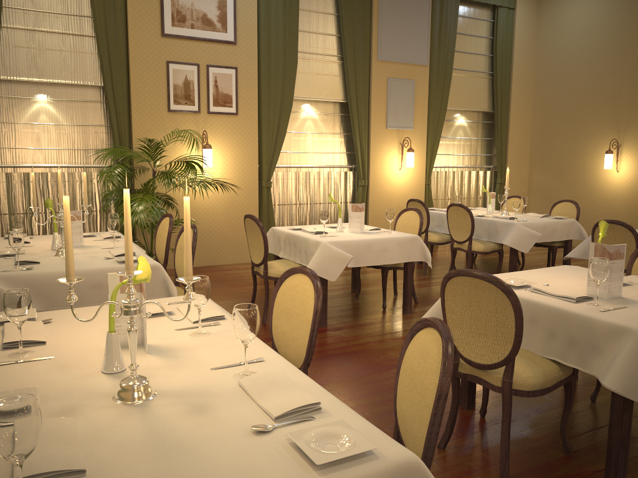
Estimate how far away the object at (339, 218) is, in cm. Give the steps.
Edges: (330, 193), (340, 232)
Physical size: about 38.2 cm
Apparent size = sqrt((340 - 330)^2 + (232 - 193)^2) = 40 px
Focal length: about 550 px
Distance from the camera = focal length * physical size / apparent size = 550 * 38.2 / 40 = 525.2 cm
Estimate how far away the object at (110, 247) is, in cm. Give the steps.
Edges: (100, 248), (123, 247)
Physical size: about 17.7 cm
Apparent size = sqrt((123 - 100)^2 + (248 - 247)^2) = 23 px
Distance from the camera = focal length * physical size / apparent size = 550 * 17.7 / 23 = 423.3 cm
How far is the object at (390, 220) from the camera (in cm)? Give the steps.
Edges: (390, 208), (390, 233)
Physical size: about 23.6 cm
Apparent size = 233 - 208 = 25 px
Distance from the camera = focal length * physical size / apparent size = 550 * 23.6 / 25 = 519.2 cm
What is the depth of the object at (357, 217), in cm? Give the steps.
Edges: (357, 203), (356, 232)
Physical size: about 27.6 cm
Apparent size = sqrt((357 - 356)^2 + (232 - 203)^2) = 29 px
Distance from the camera = focal length * physical size / apparent size = 550 * 27.6 / 29 = 523.4 cm
